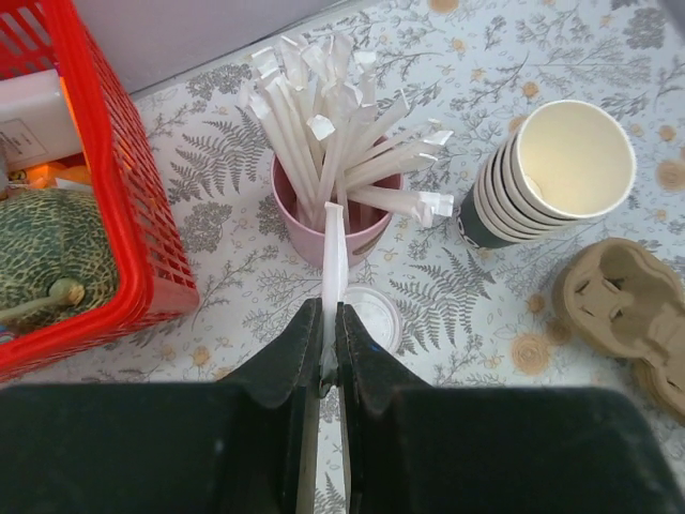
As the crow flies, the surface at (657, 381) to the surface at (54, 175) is 64.4 cm.
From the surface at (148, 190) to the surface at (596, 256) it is 43.6 cm.
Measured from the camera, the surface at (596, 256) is 41.1 cm away.
